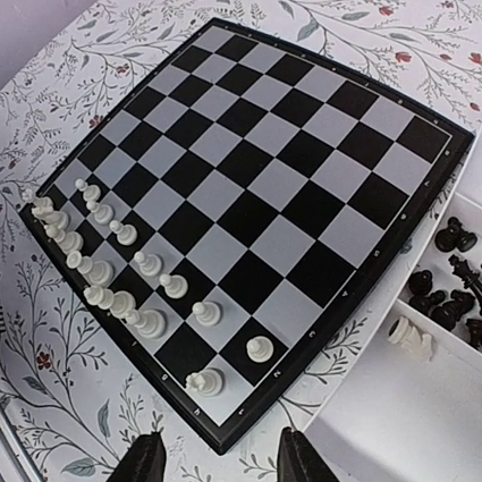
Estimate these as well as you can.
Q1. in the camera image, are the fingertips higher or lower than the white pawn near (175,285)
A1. Lower

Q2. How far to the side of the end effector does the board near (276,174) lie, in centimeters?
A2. Right 4.3 cm

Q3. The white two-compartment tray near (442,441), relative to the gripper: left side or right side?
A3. Right

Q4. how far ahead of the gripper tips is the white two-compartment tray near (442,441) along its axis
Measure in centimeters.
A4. 5.8 cm

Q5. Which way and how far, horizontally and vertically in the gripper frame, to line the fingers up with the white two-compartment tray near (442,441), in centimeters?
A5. Right 13.8 cm, down 9.7 cm

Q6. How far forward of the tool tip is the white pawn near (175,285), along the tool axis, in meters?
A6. 0.156 m

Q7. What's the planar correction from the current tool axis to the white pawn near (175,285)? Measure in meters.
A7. Left 0.026 m, down 0.040 m

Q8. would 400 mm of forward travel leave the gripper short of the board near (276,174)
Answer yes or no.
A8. No

